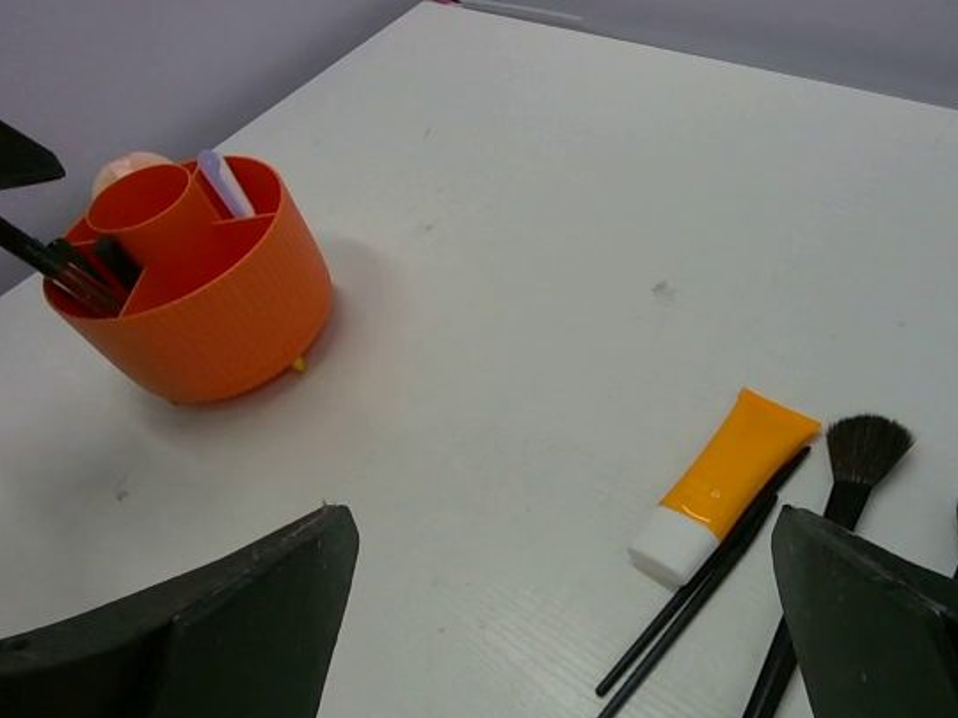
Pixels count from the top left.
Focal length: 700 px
<question>Which side of the image, left or right, is farther from the orange-white tube near (x=761, y=434)?</question>
<answer>left</answer>
<question>For someone being photographed and looking back at this camera, is the orange-white tube near (x=761, y=434) on their right or left?</question>
<answer>left</answer>
